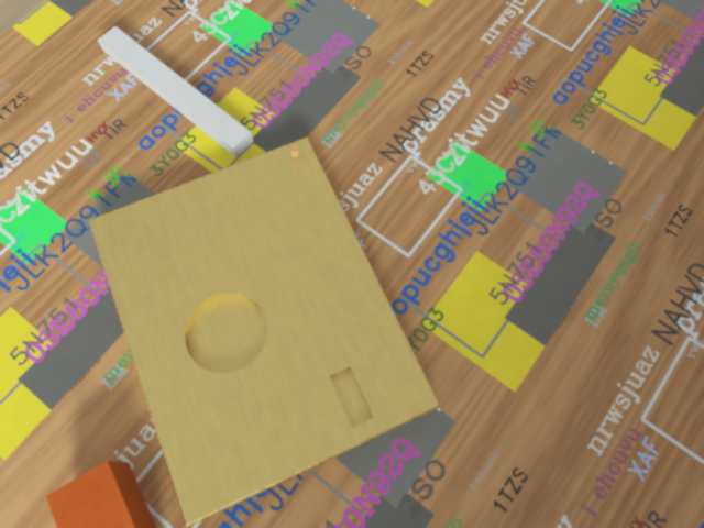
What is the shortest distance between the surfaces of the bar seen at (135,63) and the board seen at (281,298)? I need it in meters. 0.012
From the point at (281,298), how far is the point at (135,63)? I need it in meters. 0.169
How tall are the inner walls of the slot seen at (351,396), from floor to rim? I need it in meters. 0.004
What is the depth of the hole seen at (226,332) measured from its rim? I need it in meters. 0.006
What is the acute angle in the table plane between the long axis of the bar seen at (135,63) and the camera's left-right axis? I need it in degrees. 41
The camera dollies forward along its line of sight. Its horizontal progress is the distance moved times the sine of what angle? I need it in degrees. 21
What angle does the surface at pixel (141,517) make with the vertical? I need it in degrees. 0
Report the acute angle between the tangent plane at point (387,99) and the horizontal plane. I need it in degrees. 0
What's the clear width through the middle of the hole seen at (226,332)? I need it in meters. 0.039
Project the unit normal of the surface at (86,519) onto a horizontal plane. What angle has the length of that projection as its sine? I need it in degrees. 0
